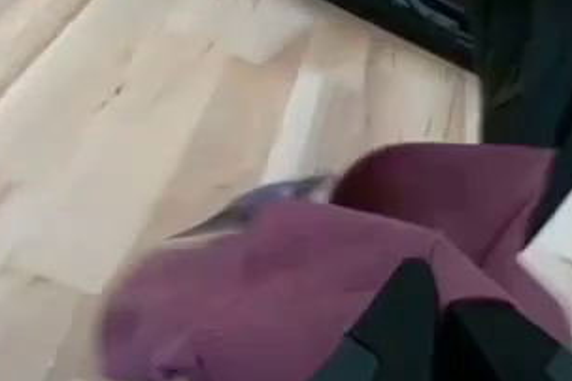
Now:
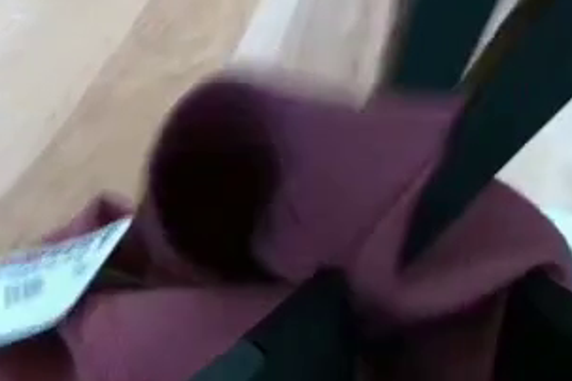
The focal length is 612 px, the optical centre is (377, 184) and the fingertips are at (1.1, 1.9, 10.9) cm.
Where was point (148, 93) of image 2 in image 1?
[202, 201]
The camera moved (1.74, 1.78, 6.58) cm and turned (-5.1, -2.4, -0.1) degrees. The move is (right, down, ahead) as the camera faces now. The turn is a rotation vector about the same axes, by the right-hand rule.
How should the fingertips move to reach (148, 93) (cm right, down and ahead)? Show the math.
In image 1: (202, 201)
Lens distortion: small
Corrected for the turn = (202, 201) rotated by (5.1, 2.4, 0.1) degrees = (229, 146)
Disparity in x = 229 − 148 = 81 px
Pixels from centre = 229 − 377 = -148 px
Depth = (focal length × move right − pixels from centre × move ahead) ÷ disparity = (612 × 1.74 − (-148) × 6.58) ÷ 81 = (1064.88 − (-973.84)) ÷ 81 = 2038.72 ÷ 81 = 25.2 cm
Right of the camera = (x − centre x) × depth ÷ focal length = (148 − 377) × 25.2 ÷ 612 = -9.4 cm
Down from the camera = (y − centre y) × depth ÷ focal length = (93 − 184) × 25.2 ÷ 612 = -3.7 cm
From the fingertips = (right, down, depth) − fingertips = (-9.4, -3.7, 25.2) − (1.1, 1.9, 10.9) = (-10.5, -5.6, 14.3) cm
If I closed now, would that point be between the fingertips? no
